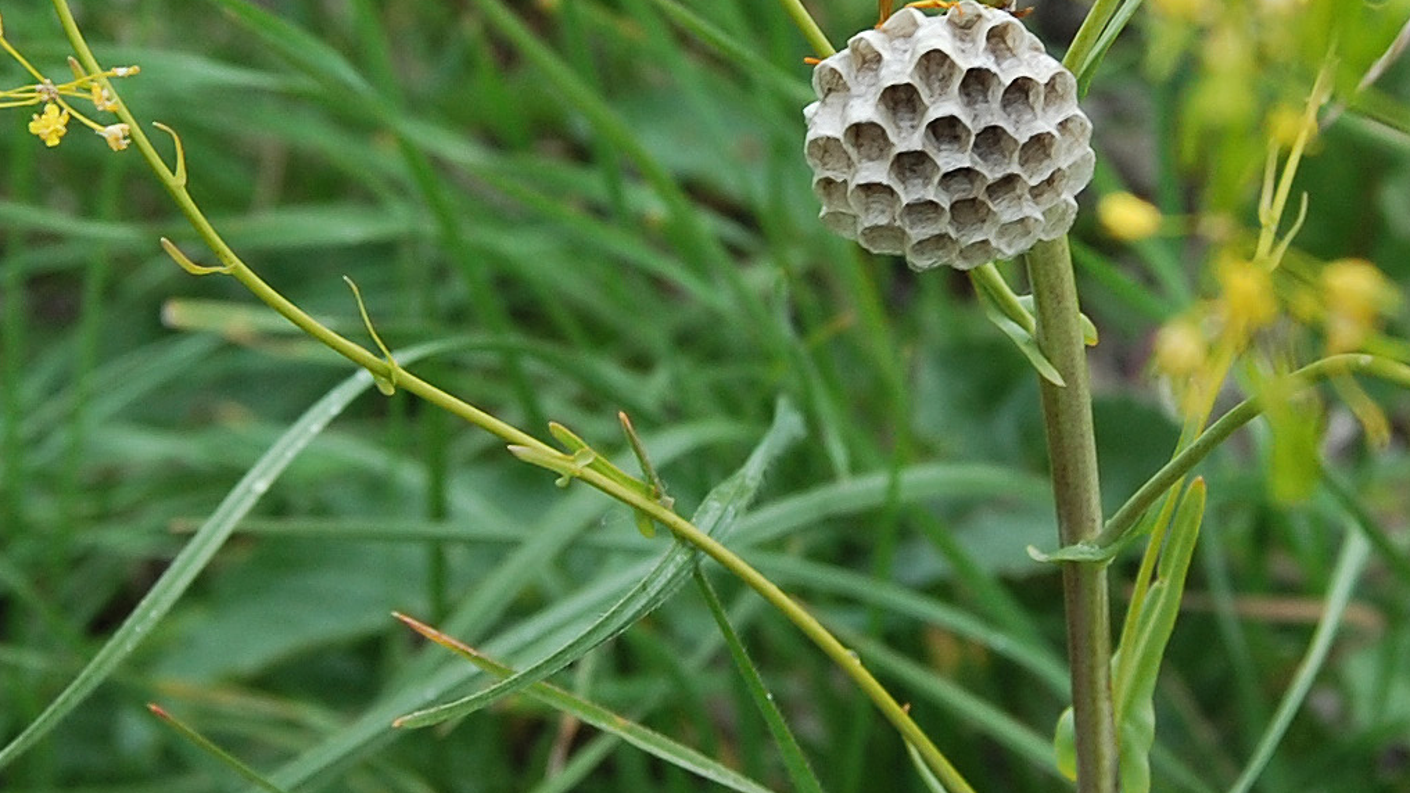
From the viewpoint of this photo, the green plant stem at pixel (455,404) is 27.3 cm away.
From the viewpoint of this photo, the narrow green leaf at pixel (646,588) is 28.3 cm away.
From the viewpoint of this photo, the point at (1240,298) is 22.1 cm away.
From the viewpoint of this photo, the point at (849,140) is 27.2 cm away.
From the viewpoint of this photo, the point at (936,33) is 27.1 cm away.
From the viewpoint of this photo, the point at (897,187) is 27.3 cm away.
